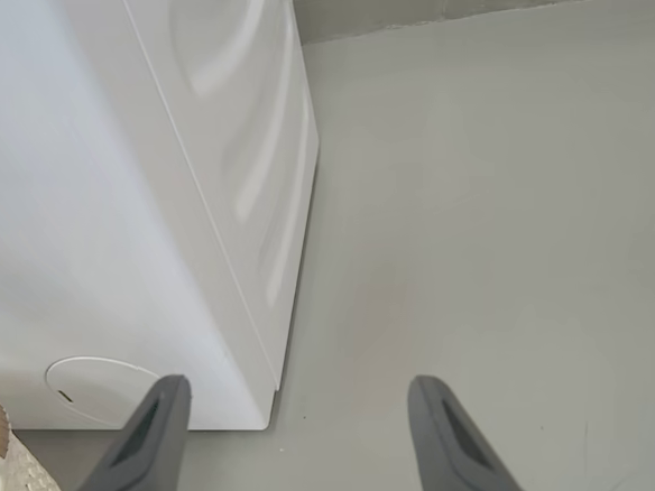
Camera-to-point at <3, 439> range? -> 322 millimeters
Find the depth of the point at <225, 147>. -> 371 millimeters
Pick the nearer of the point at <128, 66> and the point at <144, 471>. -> the point at <144, 471>
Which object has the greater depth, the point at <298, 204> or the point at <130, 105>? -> the point at <298, 204>
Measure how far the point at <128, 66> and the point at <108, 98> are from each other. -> 25 millimeters
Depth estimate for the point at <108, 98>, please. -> 236 millimeters
